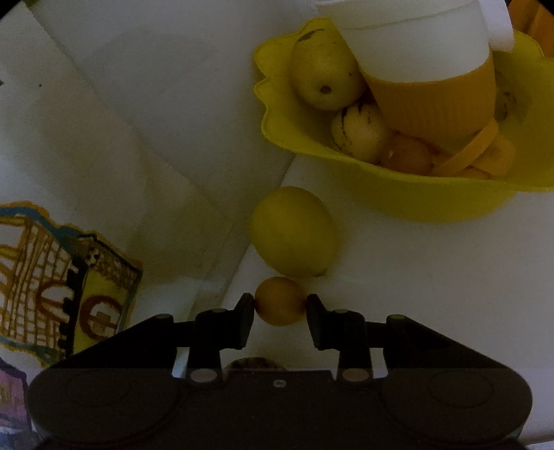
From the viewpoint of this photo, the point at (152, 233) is 12.5 centimetres away.
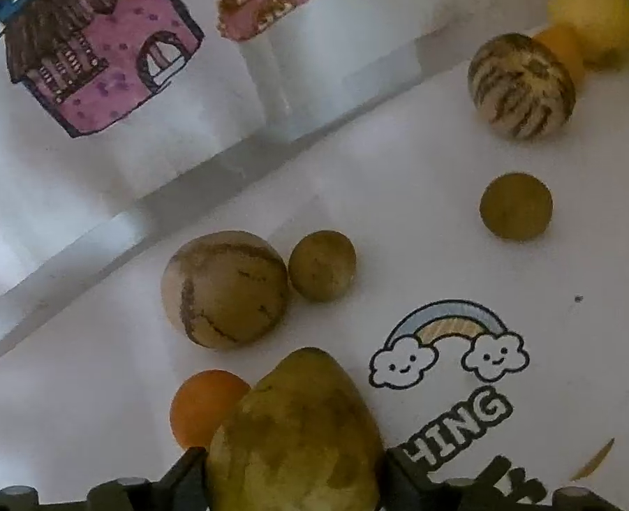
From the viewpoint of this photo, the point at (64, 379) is 22.9 centimetres away.
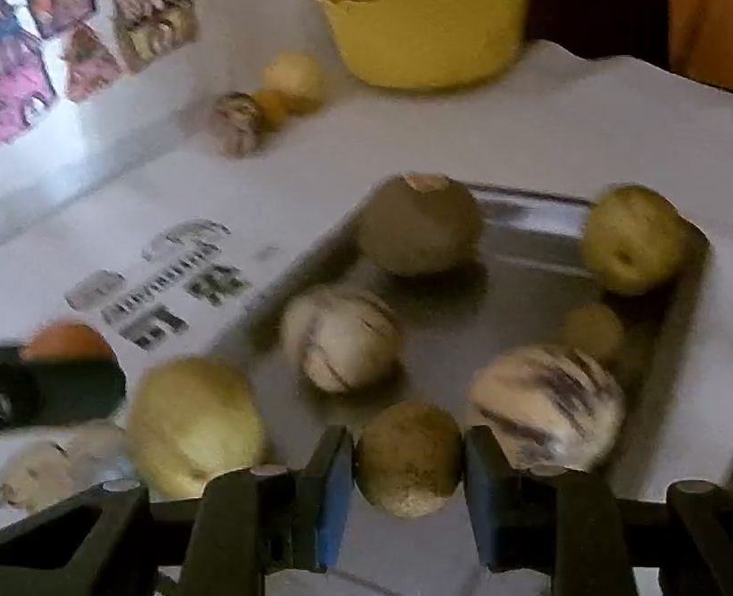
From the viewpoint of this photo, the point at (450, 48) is 51.7 centimetres away.
